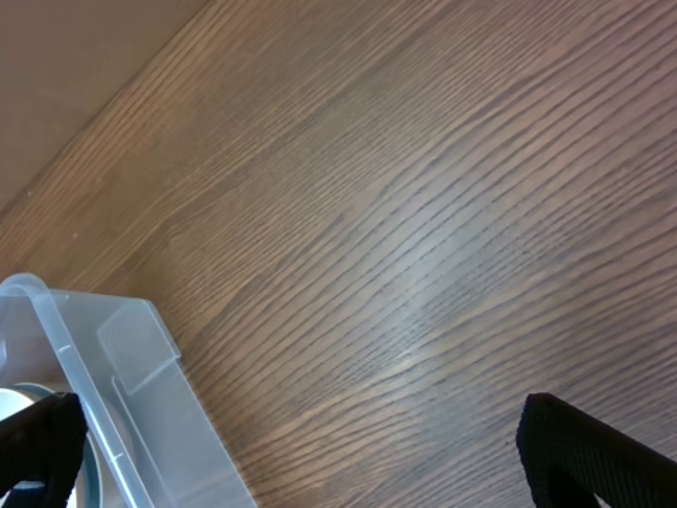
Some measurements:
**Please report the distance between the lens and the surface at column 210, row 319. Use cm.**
42 centimeters

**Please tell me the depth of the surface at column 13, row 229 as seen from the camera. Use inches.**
20 inches

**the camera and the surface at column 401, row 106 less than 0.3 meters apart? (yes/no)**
no

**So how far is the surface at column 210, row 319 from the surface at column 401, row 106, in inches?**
10 inches

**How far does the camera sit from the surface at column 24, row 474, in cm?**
7 centimeters

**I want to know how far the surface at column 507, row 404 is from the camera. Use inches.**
13 inches

